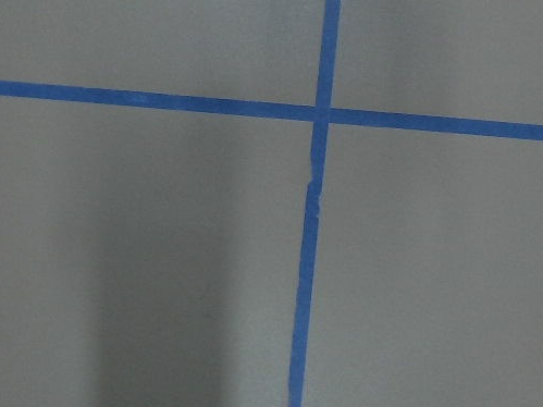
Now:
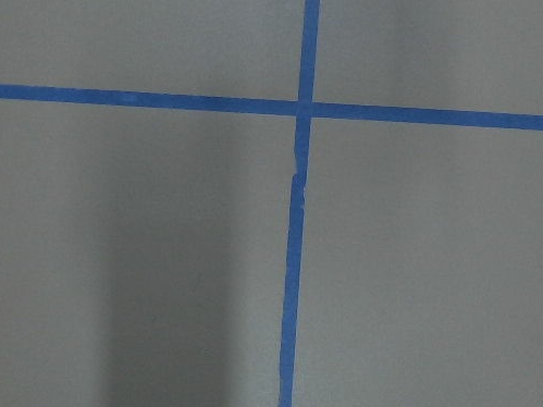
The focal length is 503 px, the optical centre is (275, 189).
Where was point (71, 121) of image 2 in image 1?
[78, 120]
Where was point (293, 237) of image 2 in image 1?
[306, 247]
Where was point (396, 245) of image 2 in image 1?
[412, 257]
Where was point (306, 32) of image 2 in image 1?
[325, 35]
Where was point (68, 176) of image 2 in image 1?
[73, 178]
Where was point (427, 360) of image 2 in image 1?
[441, 377]
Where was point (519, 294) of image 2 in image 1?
[537, 310]
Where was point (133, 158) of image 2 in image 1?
[142, 161]
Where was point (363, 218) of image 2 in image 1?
[380, 229]
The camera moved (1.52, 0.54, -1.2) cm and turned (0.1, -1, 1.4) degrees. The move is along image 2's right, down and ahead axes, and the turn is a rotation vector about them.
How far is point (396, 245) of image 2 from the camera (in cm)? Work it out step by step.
In image 1: (412, 257)
Lens distortion: small
Corrected for the turn = (412, 257) rotated by (-0.1, 1, -1.4) degrees = (423, 255)
Parallax in x = 423 - 396 = 27 px
Pixels from centre = 423 - 275 = 148 px
Depth = (focal length · move right - pixels from centre · move ahead) / parallax = (503 · 1.52 - 148 · (-1.2)) / 27 = (764.56 - (-177.6)) / 27 = 942.16 / 27 = 34.9 cm
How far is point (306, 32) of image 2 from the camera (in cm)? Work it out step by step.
In image 1: (325, 35)
Lens distortion: small
Corrected for the turn = (325, 35) rotated by (-0.1, 1, -1.4) degrees = (330, 34)
Parallax in x = 330 - 306 = 24 px
Pixels from centre = 330 - 275 = 55 px
Depth = (focal length · move right - pixels from centre · move ahead) / parallax = (503 · 1.52 - 55 · (-1.2)) / 24 = (764.56 - (-66)) / 24 = 830.56 / 24 = 34.6 cm
